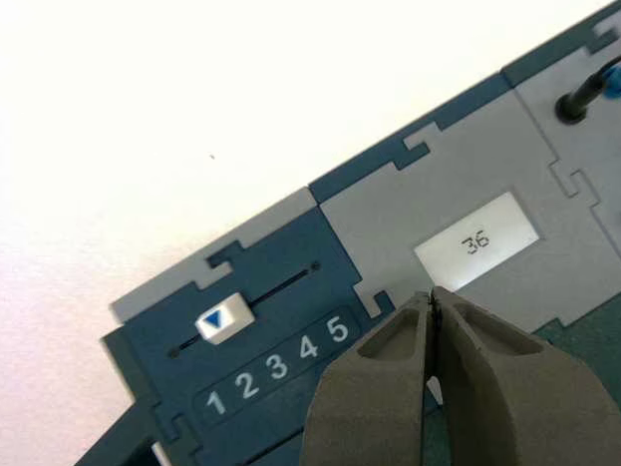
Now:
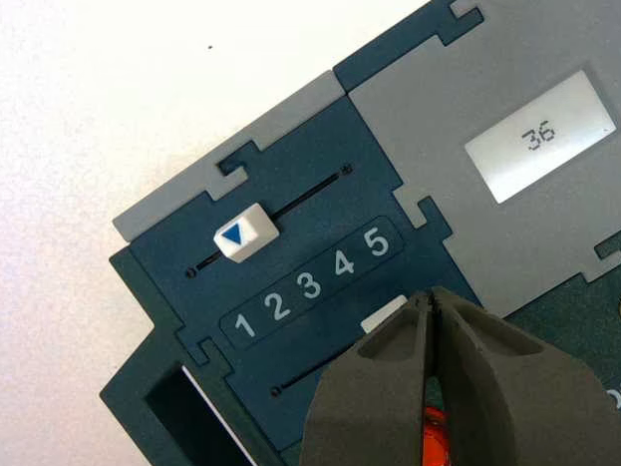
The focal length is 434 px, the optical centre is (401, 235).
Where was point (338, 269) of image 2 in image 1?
[303, 353]
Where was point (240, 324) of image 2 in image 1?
[212, 402]
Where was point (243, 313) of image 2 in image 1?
[216, 392]
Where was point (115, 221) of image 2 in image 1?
[109, 304]
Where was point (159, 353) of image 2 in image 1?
[134, 429]
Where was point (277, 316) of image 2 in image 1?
[246, 395]
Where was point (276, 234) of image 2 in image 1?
[251, 320]
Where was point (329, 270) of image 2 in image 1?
[295, 353]
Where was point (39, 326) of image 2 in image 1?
[16, 406]
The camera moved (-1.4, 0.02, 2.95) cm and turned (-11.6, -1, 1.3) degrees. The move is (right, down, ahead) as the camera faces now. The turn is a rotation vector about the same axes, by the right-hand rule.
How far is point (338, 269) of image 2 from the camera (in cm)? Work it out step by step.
Same point in image 1: (303, 353)
Lens distortion: small
Corrected for the turn = (303, 353) rotated by (11.6, 1, -1.3) degrees = (316, 264)
Parallax in x = 316 - 338 = -22 px
Pixels from centre = 316 - 401 = -85 px
Depth = (focal length * move right - pixels from centre * move ahead) / parallax = (434 * (-1.4) - (-85) * 2.95) / (-22) = (-607.6 - (-250.75)) / (-22) = -356.85 / (-22) = 16.2 cm
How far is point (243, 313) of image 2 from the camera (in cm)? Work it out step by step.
Same point in image 1: (216, 392)
Lens distortion: small
Corrected for the turn = (216, 392) rotated by (11.6, 1, -1.3) degrees = (236, 301)
Parallax in y = 301 - 313 = -12 px
Pixels from centre = 301 - 235 = 66 px
Depth = (focal length * move down - pixels from centre * move ahead) / parallax = (434 * 0.02 - 66 * 2.95) / (-12) = (8.68 - 194.7) / (-12) = -186.02 / (-12) = 15.5 cm
